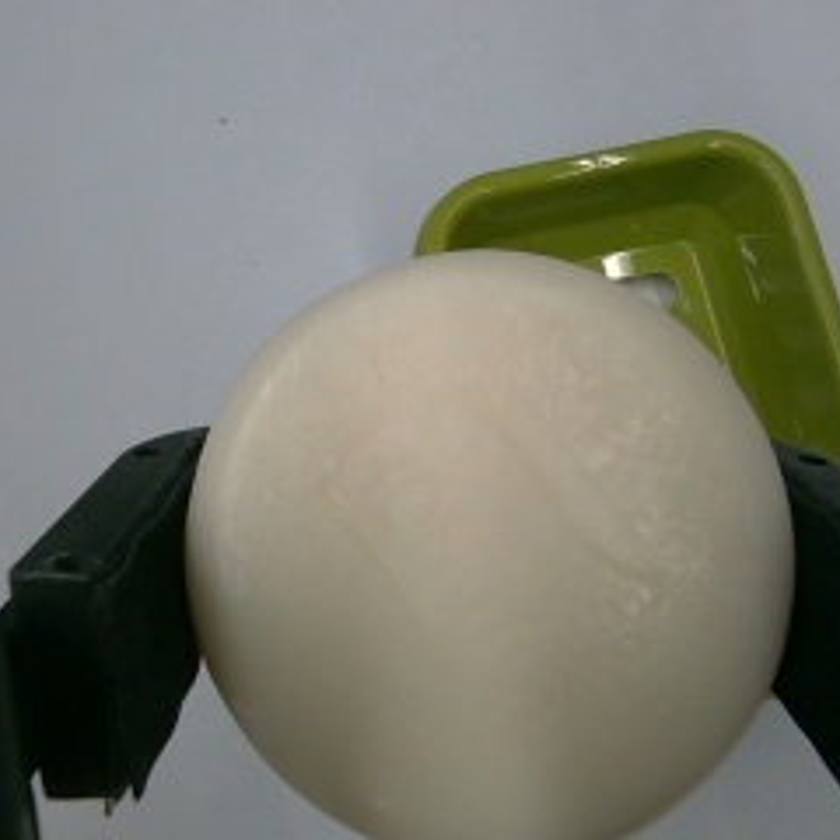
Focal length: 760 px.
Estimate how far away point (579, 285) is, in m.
0.08
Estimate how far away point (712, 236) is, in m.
0.20
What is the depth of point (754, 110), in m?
0.22
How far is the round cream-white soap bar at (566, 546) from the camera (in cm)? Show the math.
Physical size ≈ 6.1 cm
Endpoints: (190, 546), (789, 546)
Size in pixels = 789 − 190 = 599 px
Distance = focal length × physical size / size in pixels = 760 × 6.1 / 599 = 7.7 cm
